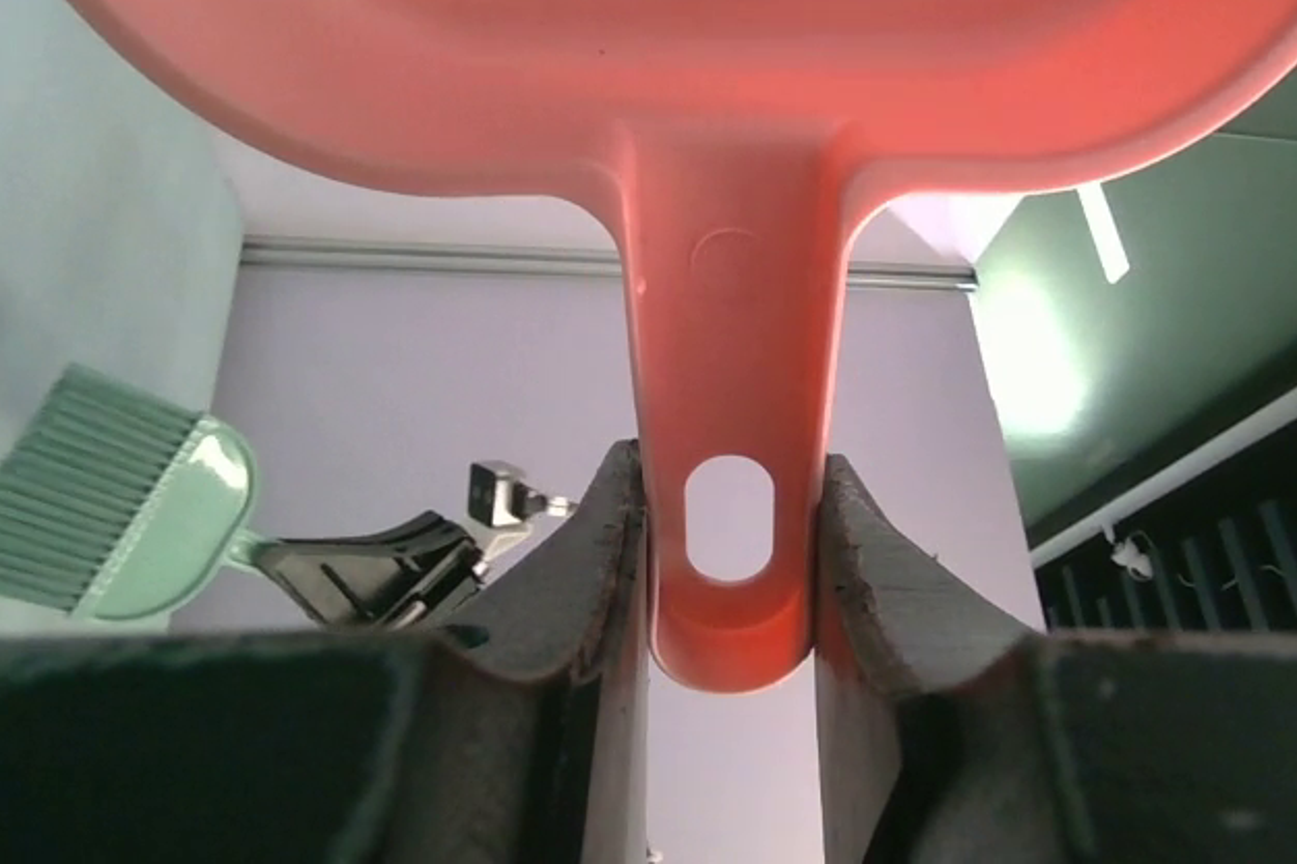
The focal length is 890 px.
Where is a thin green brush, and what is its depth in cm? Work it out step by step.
Position in the image: (98, 531)
Endpoints: (72, 616), (157, 398)
Span in the image = sqrt((157 - 72)^2 + (616 - 398)^2) = 234 px
Actual span: about 12.0 cm
Depth = focal length * actual span / span in the image = 890 * 12.0 / 234 = 45.6 cm
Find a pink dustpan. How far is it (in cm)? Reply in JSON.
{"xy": [726, 54], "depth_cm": 11.2}
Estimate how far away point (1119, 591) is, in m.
2.54
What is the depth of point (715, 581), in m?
0.12
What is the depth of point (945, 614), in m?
0.09
